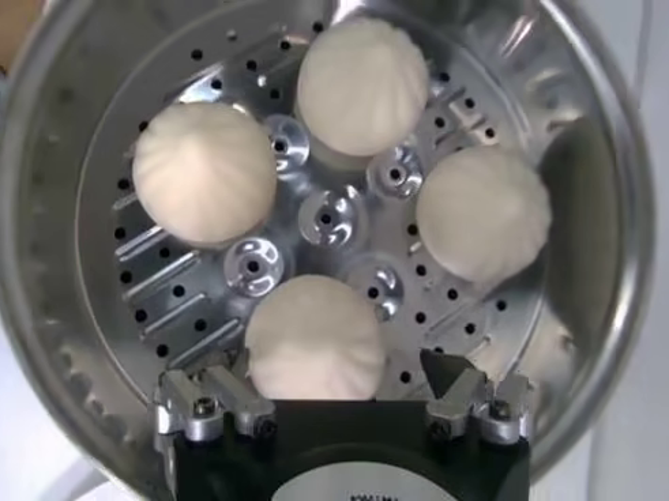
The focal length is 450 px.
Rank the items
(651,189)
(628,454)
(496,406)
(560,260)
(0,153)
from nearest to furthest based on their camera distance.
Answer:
1. (496,406)
2. (0,153)
3. (651,189)
4. (560,260)
5. (628,454)

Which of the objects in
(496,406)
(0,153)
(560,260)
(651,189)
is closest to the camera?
(496,406)

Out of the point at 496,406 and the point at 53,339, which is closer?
the point at 496,406

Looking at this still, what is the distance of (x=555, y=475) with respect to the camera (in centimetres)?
41.1

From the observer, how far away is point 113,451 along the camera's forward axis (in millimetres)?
173

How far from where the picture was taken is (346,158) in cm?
27.0

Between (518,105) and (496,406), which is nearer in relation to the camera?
(496,406)

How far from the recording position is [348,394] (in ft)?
0.75

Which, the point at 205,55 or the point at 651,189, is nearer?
the point at 651,189

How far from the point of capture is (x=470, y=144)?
0.937 ft

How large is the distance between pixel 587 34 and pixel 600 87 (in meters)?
0.03

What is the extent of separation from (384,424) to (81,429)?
11.9 centimetres

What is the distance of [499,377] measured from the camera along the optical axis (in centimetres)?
26.6

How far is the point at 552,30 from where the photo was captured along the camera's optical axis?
0.23m

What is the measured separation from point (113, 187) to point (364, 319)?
16.0cm

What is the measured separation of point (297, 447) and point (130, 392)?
13.3cm

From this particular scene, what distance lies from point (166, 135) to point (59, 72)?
53 mm

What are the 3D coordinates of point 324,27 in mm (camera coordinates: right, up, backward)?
(-6, 140, -280)

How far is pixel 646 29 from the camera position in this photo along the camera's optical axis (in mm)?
496

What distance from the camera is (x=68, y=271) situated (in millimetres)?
228

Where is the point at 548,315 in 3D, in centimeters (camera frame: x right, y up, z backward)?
(12.4, -3.8, -26.3)

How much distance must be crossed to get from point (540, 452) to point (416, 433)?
0.269 feet

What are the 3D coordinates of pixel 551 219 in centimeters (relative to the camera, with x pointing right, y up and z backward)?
(12.9, 1.8, -27.2)
